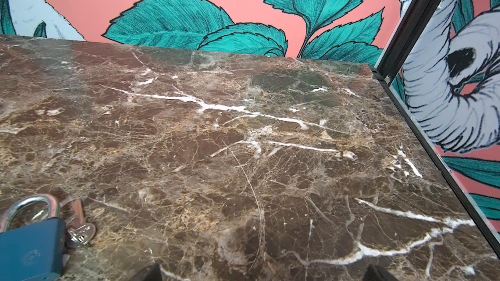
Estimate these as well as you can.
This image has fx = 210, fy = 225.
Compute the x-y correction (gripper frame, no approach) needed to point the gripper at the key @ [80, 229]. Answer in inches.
5.5 in to the left and 1.2 in down.
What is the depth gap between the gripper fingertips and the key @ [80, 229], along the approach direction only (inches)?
~2.4 in.
